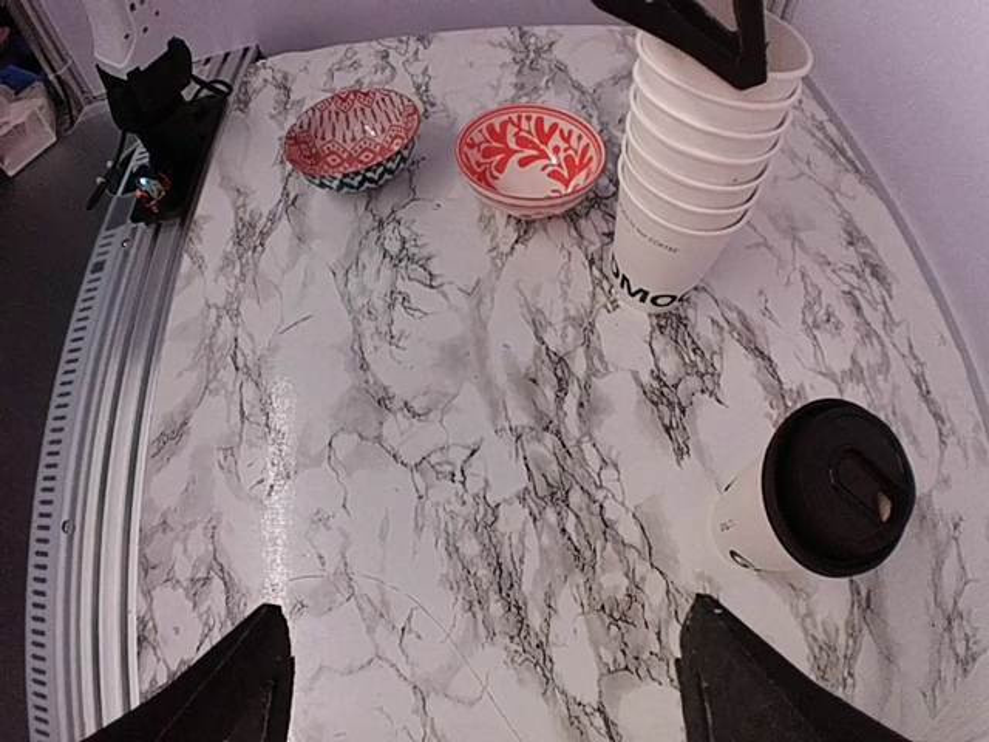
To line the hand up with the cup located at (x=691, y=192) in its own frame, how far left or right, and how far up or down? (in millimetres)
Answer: right 110, up 58
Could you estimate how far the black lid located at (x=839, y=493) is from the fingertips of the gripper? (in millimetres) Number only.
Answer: 193
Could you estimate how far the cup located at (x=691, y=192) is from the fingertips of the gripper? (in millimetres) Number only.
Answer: 241
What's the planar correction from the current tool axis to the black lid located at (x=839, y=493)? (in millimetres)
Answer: right 162, down 52
